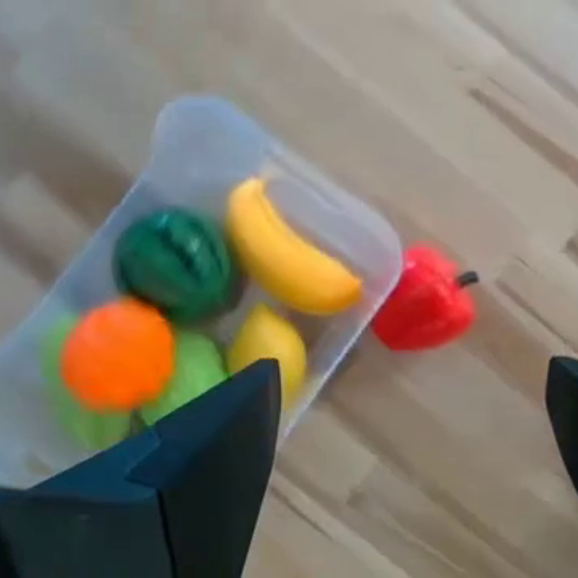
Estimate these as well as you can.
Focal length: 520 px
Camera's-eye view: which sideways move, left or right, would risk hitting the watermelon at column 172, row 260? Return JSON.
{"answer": "left"}
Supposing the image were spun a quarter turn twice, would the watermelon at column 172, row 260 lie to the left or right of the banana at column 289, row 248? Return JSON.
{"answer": "right"}
